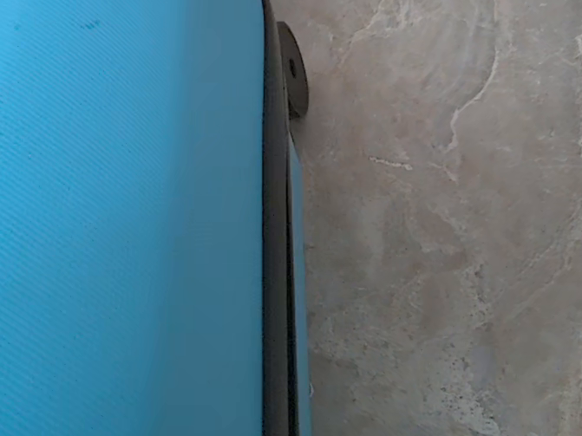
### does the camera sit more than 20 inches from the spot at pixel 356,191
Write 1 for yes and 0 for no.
0

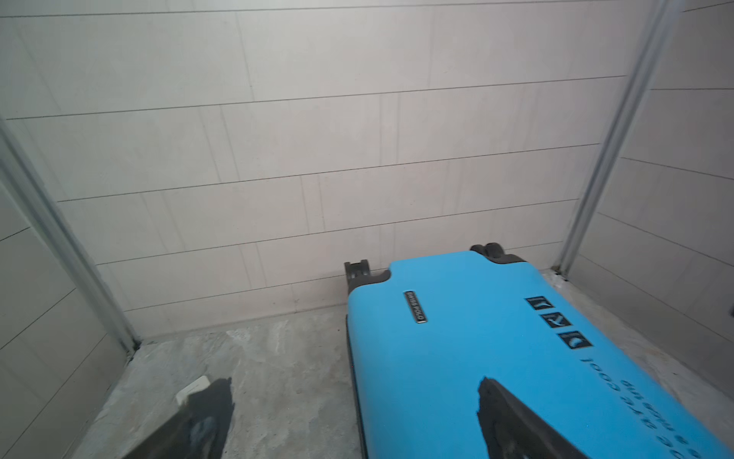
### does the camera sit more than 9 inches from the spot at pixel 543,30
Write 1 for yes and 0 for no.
1

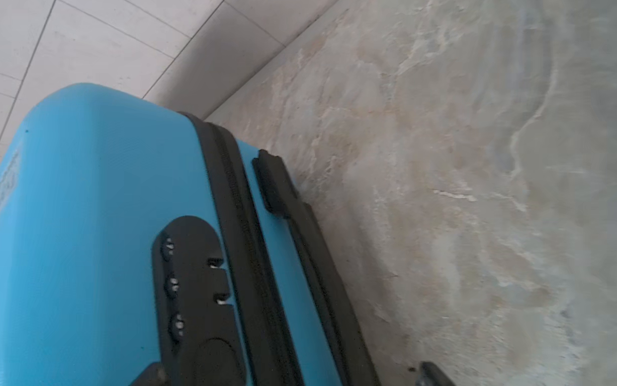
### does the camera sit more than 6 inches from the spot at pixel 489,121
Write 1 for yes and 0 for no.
1

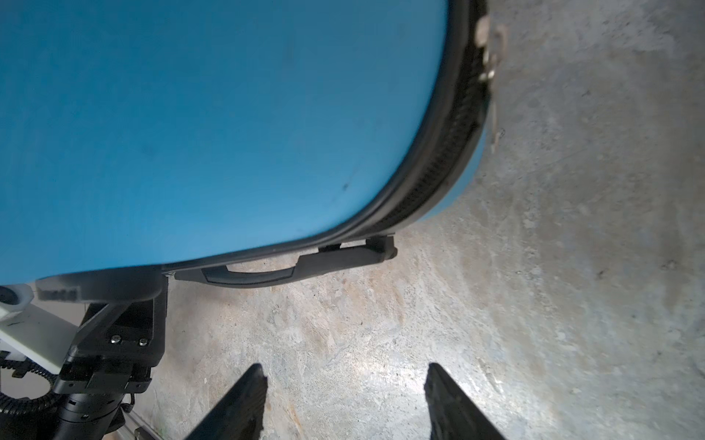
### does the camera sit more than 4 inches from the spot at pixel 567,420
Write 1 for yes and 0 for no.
1

